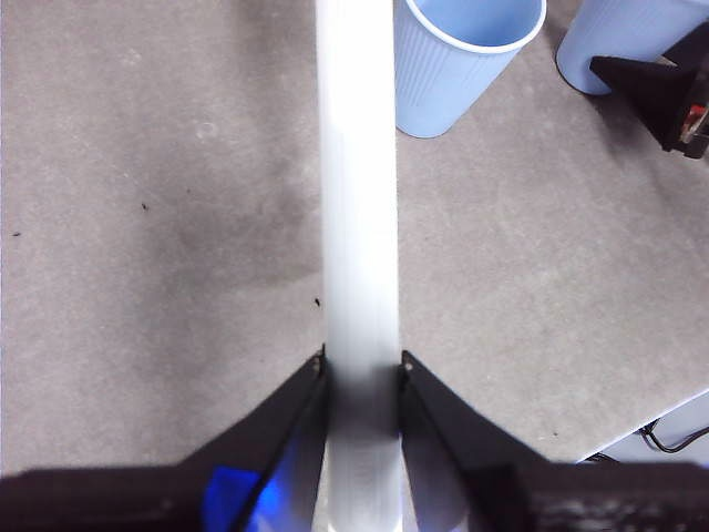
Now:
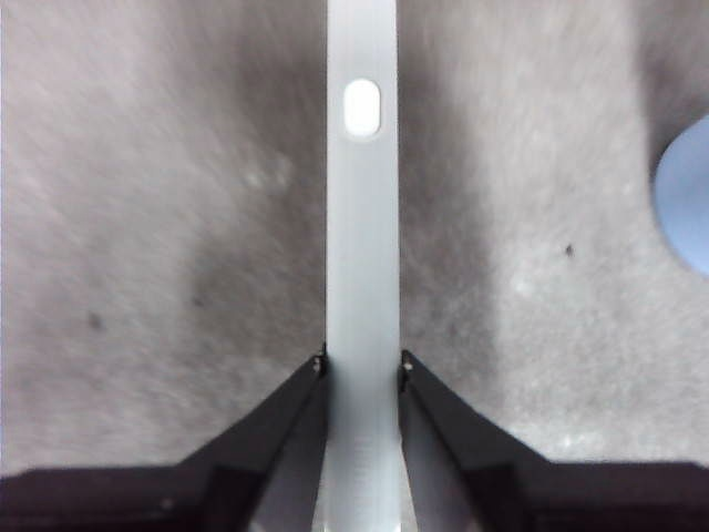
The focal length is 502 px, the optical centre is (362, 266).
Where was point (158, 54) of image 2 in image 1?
[139, 93]
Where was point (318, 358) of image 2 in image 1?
on the gripper
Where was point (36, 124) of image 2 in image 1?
[88, 133]
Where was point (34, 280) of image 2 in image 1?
[105, 198]
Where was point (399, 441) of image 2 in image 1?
moved
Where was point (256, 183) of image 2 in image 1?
[199, 137]
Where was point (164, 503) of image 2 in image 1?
on the gripper
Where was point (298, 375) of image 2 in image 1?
on the gripper
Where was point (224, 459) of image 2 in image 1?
on the gripper
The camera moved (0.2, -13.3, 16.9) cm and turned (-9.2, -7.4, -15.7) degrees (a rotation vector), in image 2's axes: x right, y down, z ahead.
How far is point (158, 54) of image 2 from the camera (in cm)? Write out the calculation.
Same point in image 1: (139, 93)
Lens distortion: small
Without the rotation = (139, 93) rotated by (9.2, 7.4, 15.7) degrees = (265, -41)
Shift in x = 265 - 158 = 107 px
Pixels from centre = 265 - 362 = -97 px
Depth = (focal length × move right - pixels from centre × move ahead) / shift = (502 × 0.2 - (-97) × 16.9) / 107 = (100.4 - (-1639.3)) / 107 = 1739.7 / 107 = 16.3 cm
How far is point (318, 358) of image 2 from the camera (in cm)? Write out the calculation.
Same point in image 1: it moves with the camera, so can't triangulate
Depth ≈ 12.4 cm
